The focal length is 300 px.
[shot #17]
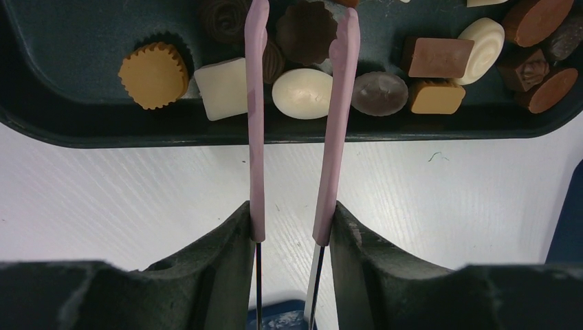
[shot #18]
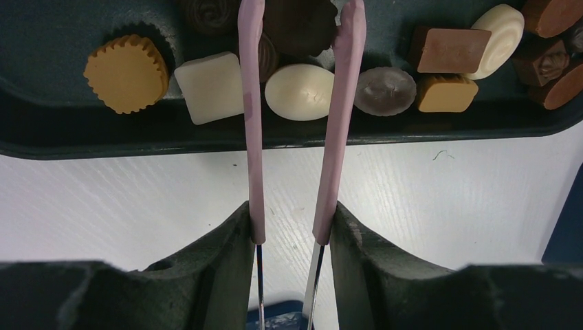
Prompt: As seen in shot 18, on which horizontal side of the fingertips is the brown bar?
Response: right

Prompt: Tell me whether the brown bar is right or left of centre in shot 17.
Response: right

